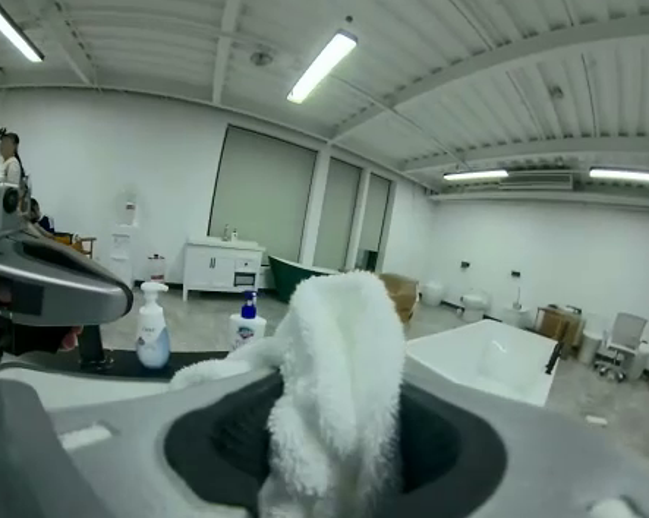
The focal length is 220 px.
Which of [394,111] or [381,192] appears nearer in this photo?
[394,111]

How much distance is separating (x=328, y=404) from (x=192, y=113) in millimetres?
3866

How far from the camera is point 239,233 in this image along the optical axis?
3.382 meters

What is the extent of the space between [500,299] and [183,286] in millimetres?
5455

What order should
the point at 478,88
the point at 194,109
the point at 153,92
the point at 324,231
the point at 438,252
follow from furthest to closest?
the point at 438,252 → the point at 324,231 → the point at 194,109 → the point at 153,92 → the point at 478,88

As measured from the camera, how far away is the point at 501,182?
3374 millimetres

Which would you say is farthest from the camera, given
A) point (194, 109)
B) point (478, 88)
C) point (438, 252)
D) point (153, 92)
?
point (438, 252)

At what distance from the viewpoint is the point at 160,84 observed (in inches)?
84.23

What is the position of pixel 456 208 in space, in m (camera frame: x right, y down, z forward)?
(3.115, -1.203, 4.714)

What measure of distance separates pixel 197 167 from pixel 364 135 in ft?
8.851

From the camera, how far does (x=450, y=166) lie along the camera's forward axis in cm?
368.5

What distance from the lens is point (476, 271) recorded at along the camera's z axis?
165.77 inches

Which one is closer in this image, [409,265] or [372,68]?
[372,68]

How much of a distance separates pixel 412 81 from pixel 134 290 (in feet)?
13.987

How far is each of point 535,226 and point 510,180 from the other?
0.994m

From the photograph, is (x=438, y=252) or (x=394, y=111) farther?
(x=438, y=252)

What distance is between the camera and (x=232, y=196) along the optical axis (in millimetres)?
3230

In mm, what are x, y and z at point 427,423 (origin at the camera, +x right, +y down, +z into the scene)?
(35, 58, 62)

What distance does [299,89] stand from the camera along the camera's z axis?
198.4 cm

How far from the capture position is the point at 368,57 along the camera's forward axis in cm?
171.4

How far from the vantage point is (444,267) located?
4.905 metres

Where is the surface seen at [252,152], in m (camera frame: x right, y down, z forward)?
(-1.143, -1.680, 3.249)

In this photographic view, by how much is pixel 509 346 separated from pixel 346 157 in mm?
3824
